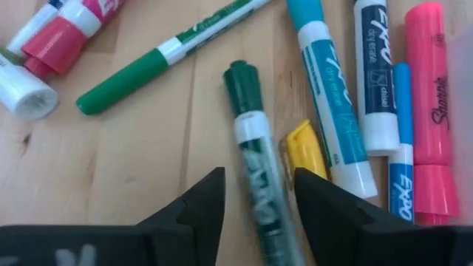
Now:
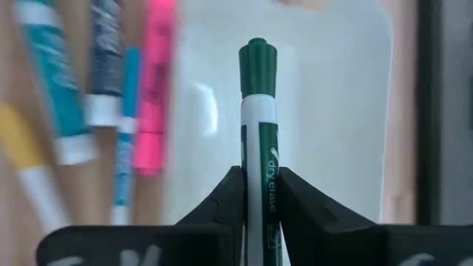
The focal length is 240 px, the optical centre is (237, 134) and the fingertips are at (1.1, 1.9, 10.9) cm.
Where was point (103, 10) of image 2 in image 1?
[381, 24]
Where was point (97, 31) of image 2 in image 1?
[380, 45]
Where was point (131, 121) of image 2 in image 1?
[408, 149]
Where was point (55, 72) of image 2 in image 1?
[343, 87]
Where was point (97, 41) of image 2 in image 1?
[381, 55]
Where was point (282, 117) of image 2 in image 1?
out of view
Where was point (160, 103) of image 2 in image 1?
[446, 123]
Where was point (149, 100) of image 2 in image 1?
[428, 122]
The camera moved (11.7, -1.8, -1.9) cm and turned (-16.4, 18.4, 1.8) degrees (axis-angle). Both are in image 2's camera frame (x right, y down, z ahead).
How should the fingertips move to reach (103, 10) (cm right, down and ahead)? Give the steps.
Match in image 1: (381, 24)
Lens distortion: small
With the camera's turn undone = (381, 24) rotated by (16.4, -18.4, -1.8) degrees = (302, -55)
Parallax in x = 302 − 103 = 199 px
Pixels from centre = 302 − 237 = 65 px
Depth = (focal length × move right − pixels from centre × move ahead) ÷ parallax = (240 × 11.7 − 65 × (-1.9)) ÷ 199 = (2808 − (-123.5)) ÷ 199 = 2931.5 ÷ 199 = 14.7 cm
Right of the camera = (x − centre x) × depth ÷ focal length = (103 − 237) × 14.7 ÷ 240 = -8.2 cm
Down from the camera = (y − centre y) × depth ÷ focal length = (10 − 134) × 14.7 ÷ 240 = -7.6 cm
Offset = (right, down, depth) − fingertips = (-8.2, -7.6, 14.7) − (1.1, 1.9, 10.9) = (-9.3, -9.5, 3.8) cm
Between the fingers? no
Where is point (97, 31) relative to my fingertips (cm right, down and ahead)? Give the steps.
Match in image 1: (380, 45)
Lens distortion: small
With the camera's turn undone = (380, 45) rotated by (16.4, -18.4, -1.8) degrees = (299, -30)
Parallax in x = 299 − 97 = 202 px
Pixels from centre = 299 − 237 = 62 px
Depth = (focal length × move right − pixels from centre × move ahead) ÷ parallax = (240 × 11.7 − 62 × (-1.9)) ÷ 202 = (2808 − (-117.8)) ÷ 202 = 2925.8 ÷ 202 = 14.5 cm
Right of the camera ≈ -8.6 cm
Down from the camera ≈ -6.3 cm
Offset = (right, down, depth) − fingertips = (-8.6, -6.3, 14.5) − (1.1, 1.9, 10.9) = (-9.7, -8.2, 3.6) cm
Between the fingers? no
